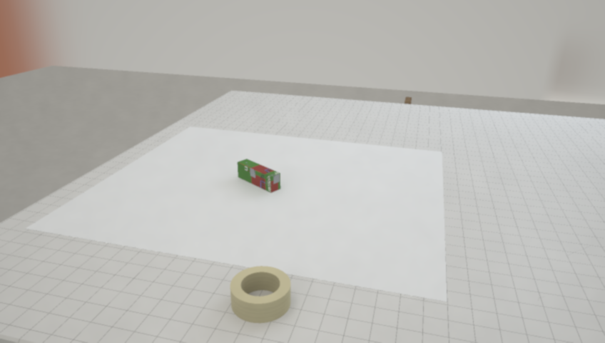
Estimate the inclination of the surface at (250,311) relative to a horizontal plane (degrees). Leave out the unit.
90
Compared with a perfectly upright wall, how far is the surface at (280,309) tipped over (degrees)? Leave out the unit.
0
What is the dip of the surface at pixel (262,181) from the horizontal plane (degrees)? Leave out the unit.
90
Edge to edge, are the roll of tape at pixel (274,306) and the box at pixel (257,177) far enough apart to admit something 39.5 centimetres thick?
nope
